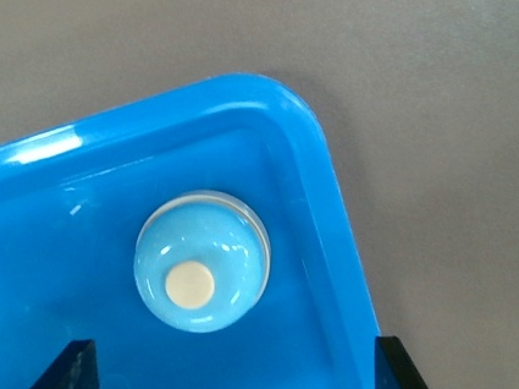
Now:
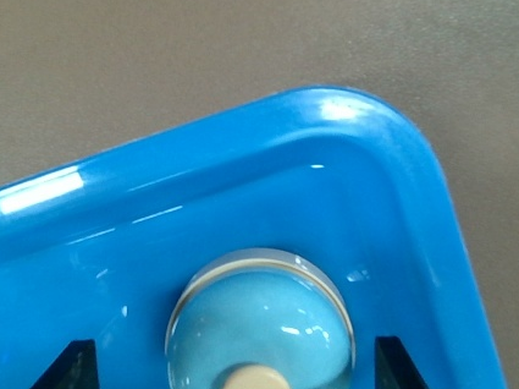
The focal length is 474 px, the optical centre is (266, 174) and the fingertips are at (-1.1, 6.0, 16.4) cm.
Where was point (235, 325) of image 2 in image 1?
[180, 237]
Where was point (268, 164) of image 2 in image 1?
[208, 128]
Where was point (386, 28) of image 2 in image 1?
[300, 31]
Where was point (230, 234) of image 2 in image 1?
[185, 179]
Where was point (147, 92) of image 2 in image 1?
[125, 73]
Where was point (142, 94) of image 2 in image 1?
[122, 75]
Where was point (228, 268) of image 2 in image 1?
[181, 201]
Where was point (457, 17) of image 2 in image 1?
[352, 24]
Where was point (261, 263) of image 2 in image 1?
[204, 199]
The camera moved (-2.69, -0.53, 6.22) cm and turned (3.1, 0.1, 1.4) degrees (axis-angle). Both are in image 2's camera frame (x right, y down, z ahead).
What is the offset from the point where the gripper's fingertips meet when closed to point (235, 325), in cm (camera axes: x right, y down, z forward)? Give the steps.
In image 1: (180, 237)
Lens distortion: small
Without the rotation = (180, 237) rotated by (-3.1, -0.1, -1.4) degrees = (180, 265)
Disparity in y = 265 - 325 = -60 px
Pixels from centre = 265 - 174 = 91 px
Depth = (focal length * move down - pixels from centre * move ahead) / disparity = (474 * (-0.53) - 91 * 6.22) / (-60) = (-251.22 - 566.02) / (-60) = -817.24 / (-60) = 13.6 cm
Right of the camera = (x - centre x) * depth / focal length = (235 - 266) * 13.6 / 474 = -0.9 cm
Down from the camera = (y - centre y) * depth / focal length = (325 - 174) * 13.6 / 474 = 4.3 cm
Offset = (right, down, depth) - fingertips = (-0.9, 4.3, 13.6) - (-1.1, 6.0, 16.4) = (0.2, -1.7, -2.8) cm
If I closed now, would that point be between the fingertips? no
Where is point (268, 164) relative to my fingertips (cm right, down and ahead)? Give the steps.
In image 1: (208, 128)
Lens distortion: small
Without the rotation = (208, 128) rotated by (-3.1, -0.1, -1.4) degrees = (207, 155)
Disparity in x = 207 - 268 = -61 px
Pixels from centre = 207 - 266 = -59 px
Depth = (focal length * move right - pixels from centre * move ahead) / disparity = (474 * (-2.69) - (-59) * 6.22) / (-61) = (-1275.06 - (-366.98)) / (-61) = -908.08 / (-61) = 14.9 cm
Right of the camera = (x - centre x) * depth / focal length = (268 - 266) * 14.9 / 474 = 0.1 cm
Down from the camera = (y - centre y) * depth / focal length = (164 - 174) * 14.9 / 474 = -0.3 cm
Offset = (right, down, depth) - fingertips = (0.1, -0.3, 14.9) - (-1.1, 6.0, 16.4) = (1.2, -6.3, -1.5) cm
If I closed now, would that point be between the fingertips? no
